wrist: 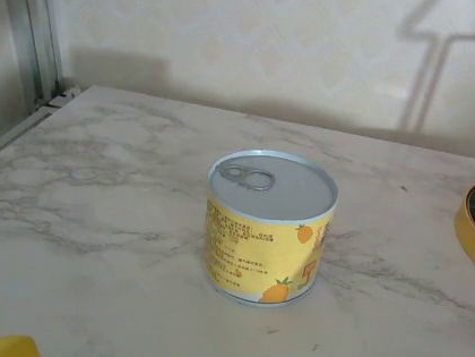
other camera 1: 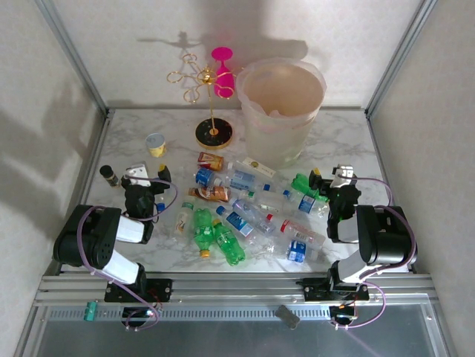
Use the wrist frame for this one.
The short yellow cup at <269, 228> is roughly 6.7 centimetres across.
